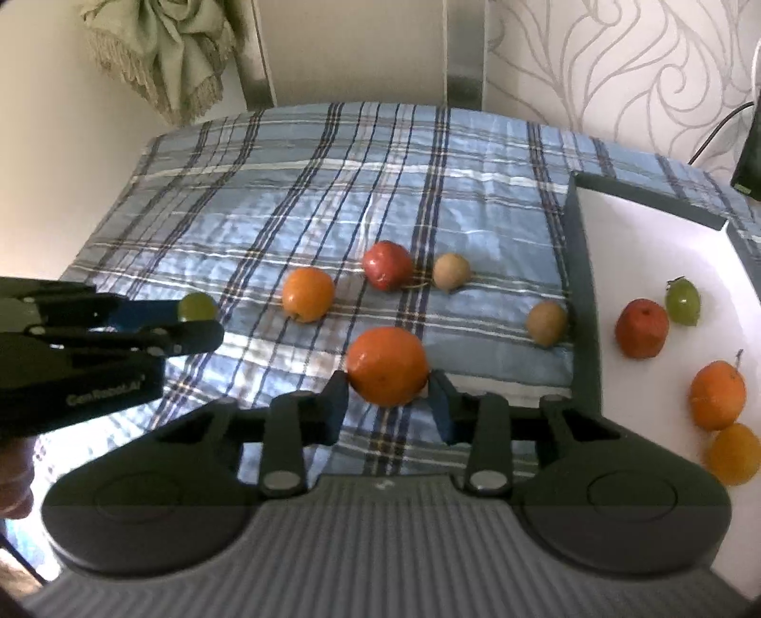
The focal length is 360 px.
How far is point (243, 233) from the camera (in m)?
0.281
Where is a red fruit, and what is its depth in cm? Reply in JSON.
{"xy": [388, 265], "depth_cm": 21.0}
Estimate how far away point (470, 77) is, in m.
0.413
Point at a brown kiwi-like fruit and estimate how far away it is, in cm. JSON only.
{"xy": [451, 271], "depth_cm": 21.3}
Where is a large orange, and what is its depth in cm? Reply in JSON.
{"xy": [388, 366], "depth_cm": 13.6}
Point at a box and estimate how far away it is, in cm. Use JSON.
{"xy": [583, 285], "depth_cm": 17.7}
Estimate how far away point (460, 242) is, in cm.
25.2
